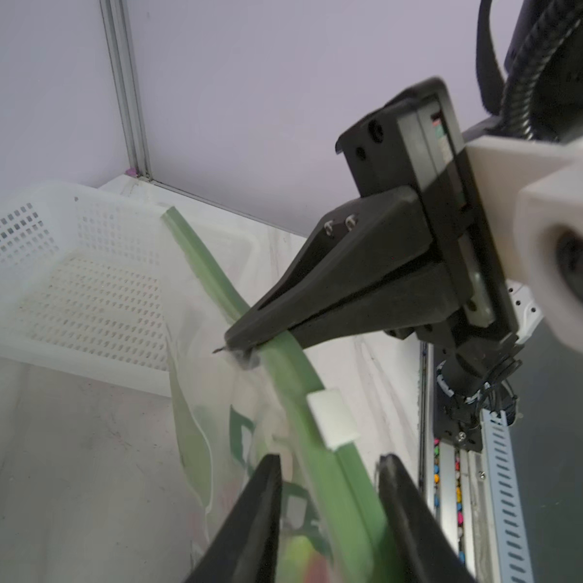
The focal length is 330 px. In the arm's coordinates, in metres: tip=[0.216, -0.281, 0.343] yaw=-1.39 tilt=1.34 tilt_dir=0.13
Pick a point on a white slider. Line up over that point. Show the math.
White slider: pixel (331, 417)
Where the gripper would land: (334, 472)
Offset right in the image ≈ -0.005 m
Offset up in the image ≈ 0.004 m
Image right, in the arm's axes = (cos(yaw), sin(yaw)) = (cos(-1.39), sin(-1.39)) = (0.180, -0.984)
Image up, in the arm's axes = (-sin(yaw), cos(yaw)) = (0.984, 0.180)
Move = offset right · image right + offset up · image up = -0.005 · (0.180, -0.984) + 0.004 · (0.984, 0.180) = (0.003, 0.006) m
Goal = tip + move = (0.216, -0.281) + (0.003, 0.006) = (0.219, -0.275) m
Length of the move = √(0.003² + 0.006²) = 0.007 m
Lined up before the move (within 0.02 m)? 0.007 < 0.02, so yes
